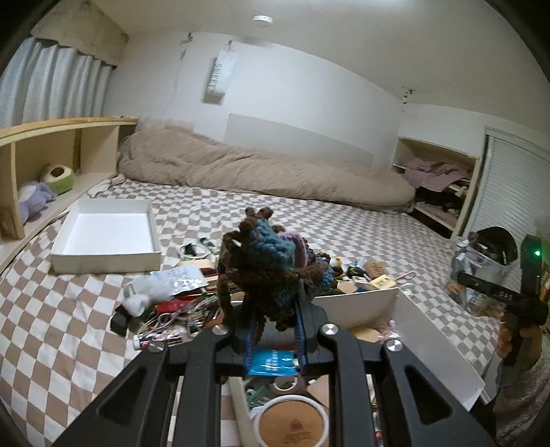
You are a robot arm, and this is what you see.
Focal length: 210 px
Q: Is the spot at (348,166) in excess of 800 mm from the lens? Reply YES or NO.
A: YES
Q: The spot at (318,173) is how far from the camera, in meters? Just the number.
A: 1.168
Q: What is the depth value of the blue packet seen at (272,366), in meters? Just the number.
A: 0.237
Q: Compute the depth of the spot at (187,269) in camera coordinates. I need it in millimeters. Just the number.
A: 388
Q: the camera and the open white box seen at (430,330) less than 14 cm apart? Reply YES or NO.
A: NO
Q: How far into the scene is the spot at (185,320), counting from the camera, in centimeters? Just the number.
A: 31.4
